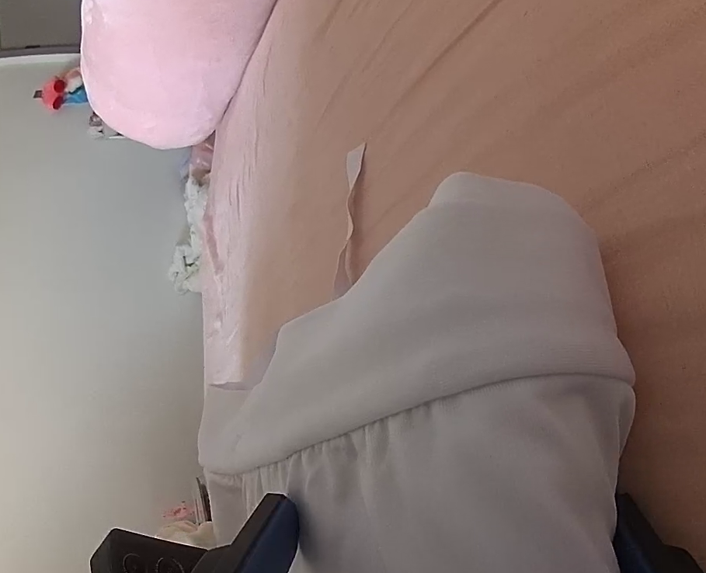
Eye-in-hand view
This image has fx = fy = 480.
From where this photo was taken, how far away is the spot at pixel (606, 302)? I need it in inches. 3.6 inches
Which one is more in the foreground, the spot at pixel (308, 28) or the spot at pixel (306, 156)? the spot at pixel (306, 156)
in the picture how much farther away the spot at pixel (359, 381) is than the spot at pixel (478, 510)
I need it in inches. 1.1 inches
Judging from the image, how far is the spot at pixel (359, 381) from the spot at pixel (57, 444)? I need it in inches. 78.3 inches
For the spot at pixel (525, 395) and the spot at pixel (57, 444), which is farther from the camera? the spot at pixel (57, 444)
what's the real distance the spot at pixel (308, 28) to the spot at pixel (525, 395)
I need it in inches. 17.1 inches
